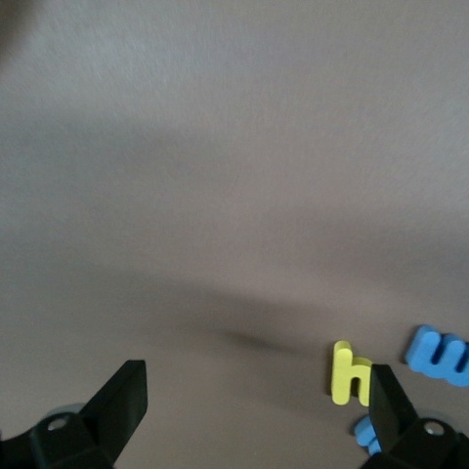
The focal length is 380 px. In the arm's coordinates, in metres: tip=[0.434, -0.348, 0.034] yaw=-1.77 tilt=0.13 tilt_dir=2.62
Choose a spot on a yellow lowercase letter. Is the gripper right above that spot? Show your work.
Yellow lowercase letter: at (350, 374)
Where the gripper would land: (266, 339)
Offset right in the picture ≈ 0.044 m
Offset up in the picture ≈ -0.017 m
Picture right, in the arm's axes = (cos(yaw), sin(yaw)) = (cos(-1.77), sin(-1.77)) = (-0.198, -0.980)
Picture up, in the arm's axes = (-sin(yaw), cos(yaw)) = (0.980, -0.198)
Move = offset right * picture right + offset up * picture up = 0.044 * (-0.198, -0.980) + (-0.017) * (0.980, -0.198) = (-0.025, -0.040) m
New position = tip + move = (0.434, -0.348) + (-0.025, -0.040) = (0.409, -0.388) m
Length of the move = sqrt((-0.025)^2 + (-0.040)^2) = 0.047 m
Lined up (within 0.02 m)? 0.047 >= 0.02, so no
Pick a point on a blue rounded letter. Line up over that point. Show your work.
Blue rounded letter: at (363, 435)
Where the gripper would land: (266, 339)
Offset right in the picture ≈ 0.053 m
Offset up in the picture ≈ -0.055 m
Picture right, in the arm's axes = (cos(yaw), sin(yaw)) = (cos(-1.77), sin(-1.77)) = (-0.198, -0.980)
Picture up, in the arm's axes = (-sin(yaw), cos(yaw)) = (0.980, -0.198)
Move = offset right * picture right + offset up * picture up = 0.053 * (-0.198, -0.980) + (-0.055) * (0.980, -0.198) = (-0.064, -0.041) m
New position = tip + move = (0.434, -0.348) + (-0.064, -0.041) = (0.370, -0.389) m
Length of the move = sqrt((-0.064)^2 + (-0.041)^2) = 0.076 m
Already lined up (within 0.02 m)? 0.076 >= 0.02, so no
